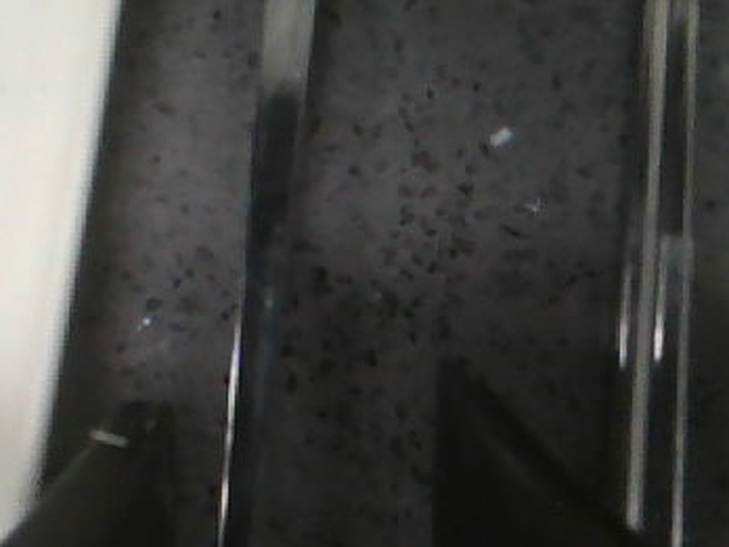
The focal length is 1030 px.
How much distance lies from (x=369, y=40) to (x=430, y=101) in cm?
1.3

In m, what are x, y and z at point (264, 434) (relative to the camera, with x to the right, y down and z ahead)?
(-0.015, 0.024, 0.158)

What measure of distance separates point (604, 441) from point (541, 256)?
0.097 ft

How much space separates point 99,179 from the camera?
0.154 meters

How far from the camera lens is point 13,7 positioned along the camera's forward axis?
14.9 centimetres

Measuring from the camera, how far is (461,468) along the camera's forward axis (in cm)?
10.1

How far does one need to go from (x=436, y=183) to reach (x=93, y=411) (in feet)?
0.206

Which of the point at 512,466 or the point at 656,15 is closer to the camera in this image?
the point at 512,466

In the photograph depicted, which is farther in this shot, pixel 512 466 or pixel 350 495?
pixel 350 495

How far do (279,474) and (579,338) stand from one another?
0.050 metres

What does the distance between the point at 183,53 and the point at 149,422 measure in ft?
0.227

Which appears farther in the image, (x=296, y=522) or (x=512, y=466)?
(x=296, y=522)

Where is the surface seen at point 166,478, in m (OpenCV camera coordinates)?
(-0.019, 0.020, 0.101)

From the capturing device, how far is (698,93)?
16.4 centimetres

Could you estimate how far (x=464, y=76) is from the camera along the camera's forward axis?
0.159 metres

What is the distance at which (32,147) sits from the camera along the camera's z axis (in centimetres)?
15.1

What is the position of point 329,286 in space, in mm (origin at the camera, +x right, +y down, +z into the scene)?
(-5, 2, 159)

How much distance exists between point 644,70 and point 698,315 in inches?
1.53

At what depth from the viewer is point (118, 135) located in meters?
0.154

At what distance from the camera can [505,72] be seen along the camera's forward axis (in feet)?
0.525

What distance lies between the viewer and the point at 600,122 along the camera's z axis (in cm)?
16.2
